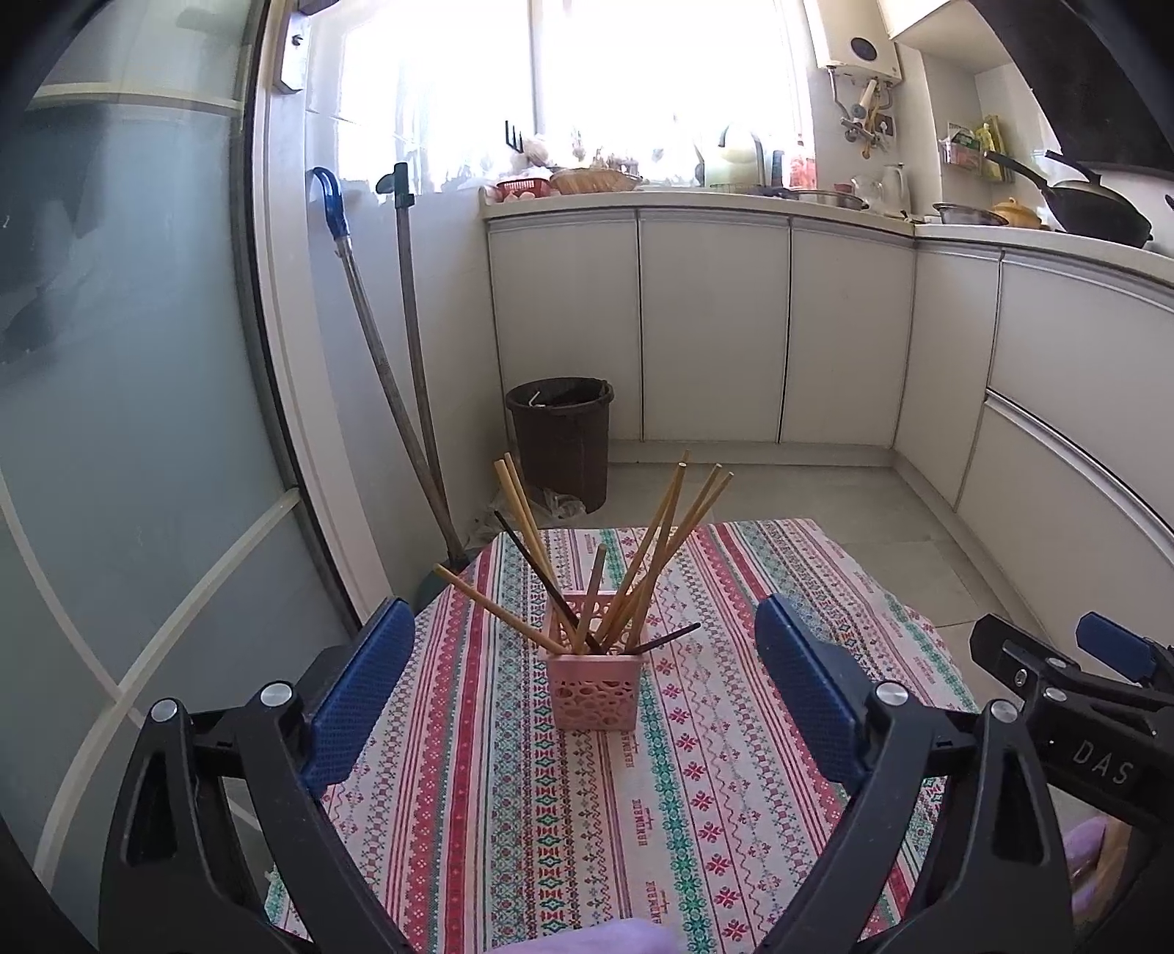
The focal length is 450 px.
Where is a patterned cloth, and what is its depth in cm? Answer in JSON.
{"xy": [495, 829], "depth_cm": 25.9}
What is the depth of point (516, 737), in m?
0.340
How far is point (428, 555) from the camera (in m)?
0.832
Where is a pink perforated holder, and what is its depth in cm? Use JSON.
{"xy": [593, 690], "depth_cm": 31.4}
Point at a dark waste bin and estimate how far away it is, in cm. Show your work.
Position in the image: (560, 415)
Edge pixels: (518, 439), (608, 446)
Size in pixels = sqrt((608 - 518)^2 + (446 - 439)^2) = 90 px
True size: about 21.6 cm
Depth = focal length * true size / size in pixels = 450 * 21.6 / 90 = 108.0 cm
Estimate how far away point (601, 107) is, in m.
1.363
